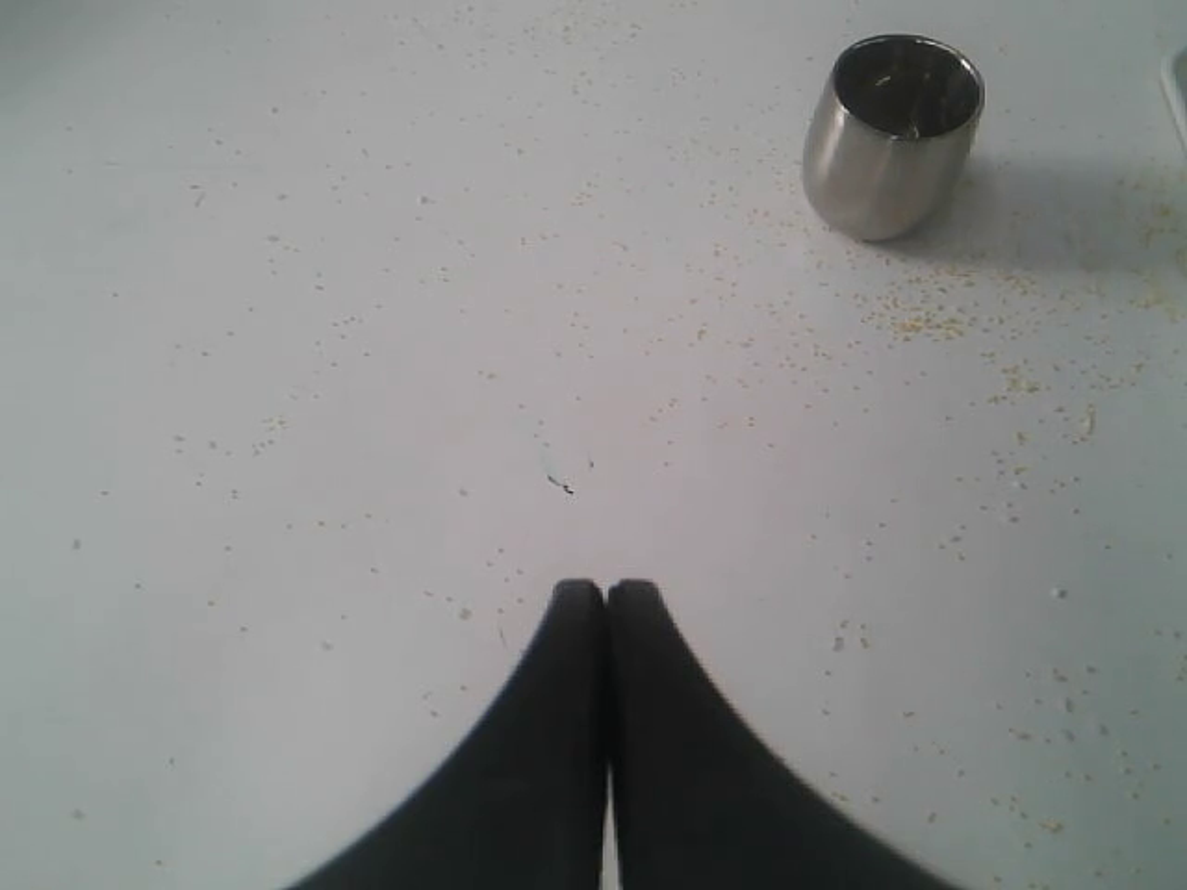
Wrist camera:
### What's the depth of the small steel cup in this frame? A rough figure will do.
roughly 18 inches

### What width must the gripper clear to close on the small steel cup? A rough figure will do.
roughly 3 inches

